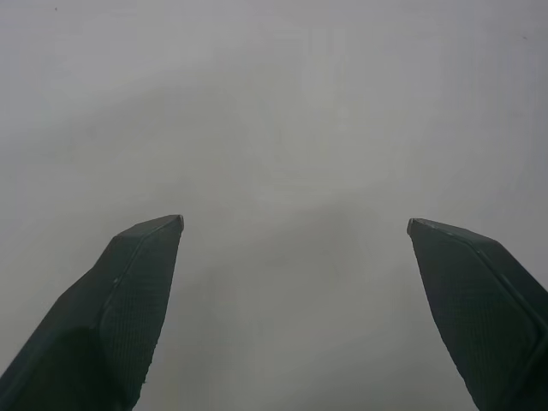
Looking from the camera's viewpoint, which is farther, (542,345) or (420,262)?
(420,262)

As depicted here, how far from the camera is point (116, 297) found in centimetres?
6.1

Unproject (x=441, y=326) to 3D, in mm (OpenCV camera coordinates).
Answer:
(41, 29, 82)

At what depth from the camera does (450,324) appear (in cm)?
7.8

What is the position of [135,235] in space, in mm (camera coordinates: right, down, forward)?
(-31, 6, 75)

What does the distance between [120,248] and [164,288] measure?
19 mm

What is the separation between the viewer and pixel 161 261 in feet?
0.268

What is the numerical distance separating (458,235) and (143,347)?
7.4 centimetres

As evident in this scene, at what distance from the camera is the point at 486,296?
0.066m

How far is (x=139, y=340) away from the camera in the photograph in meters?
0.068

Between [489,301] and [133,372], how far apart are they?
71 mm

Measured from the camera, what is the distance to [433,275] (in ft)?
0.291

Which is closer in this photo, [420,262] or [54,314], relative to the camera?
[54,314]

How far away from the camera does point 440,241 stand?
0.270ft

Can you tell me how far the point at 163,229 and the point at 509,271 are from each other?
77mm

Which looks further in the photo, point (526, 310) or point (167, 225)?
point (167, 225)

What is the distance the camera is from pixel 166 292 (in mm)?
86

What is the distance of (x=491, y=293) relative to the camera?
6.5 centimetres

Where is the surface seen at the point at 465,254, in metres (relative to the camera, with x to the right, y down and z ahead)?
(0.042, 0.010, 0.073)

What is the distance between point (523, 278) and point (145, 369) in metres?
0.078
